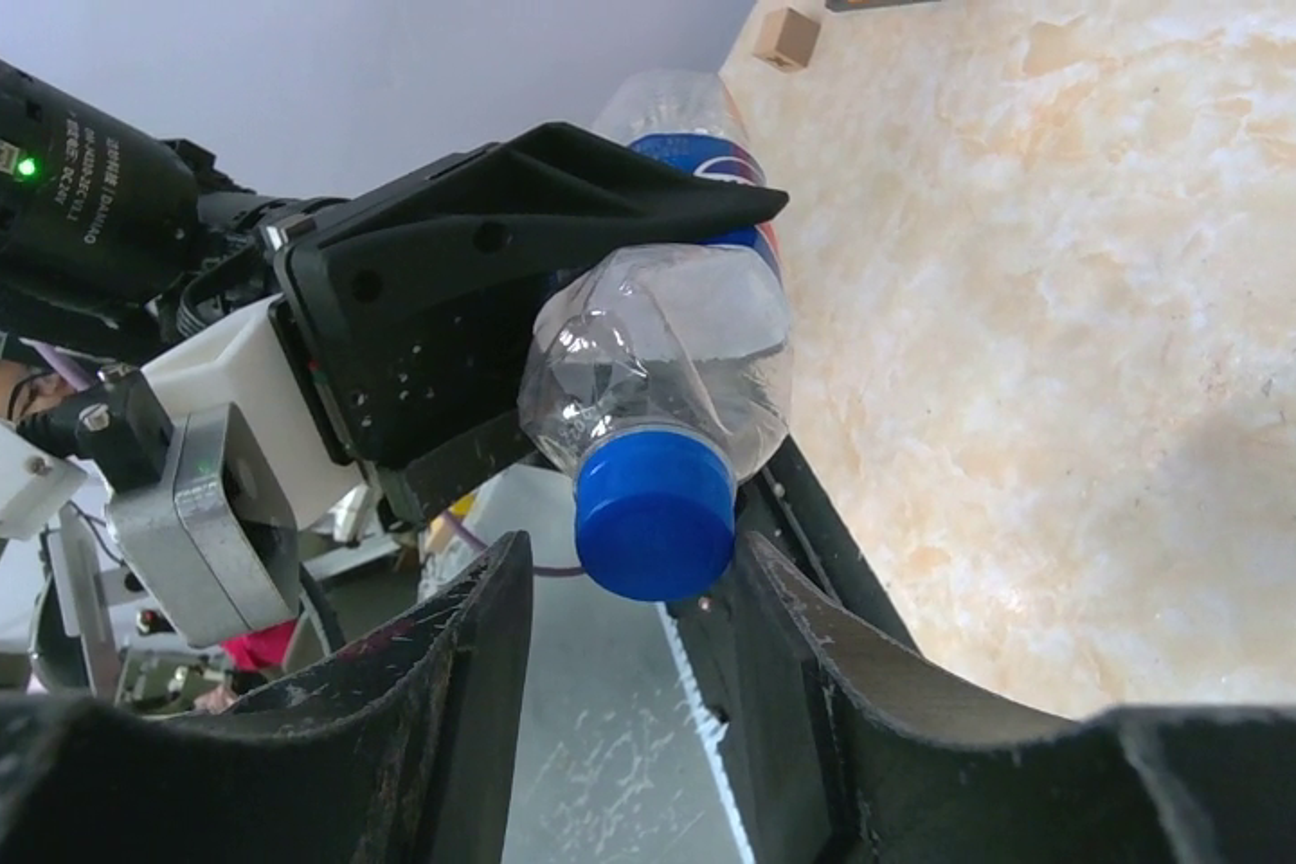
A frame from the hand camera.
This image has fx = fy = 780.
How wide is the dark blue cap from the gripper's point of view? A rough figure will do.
0.03 m
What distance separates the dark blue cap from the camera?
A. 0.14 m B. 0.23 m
A.
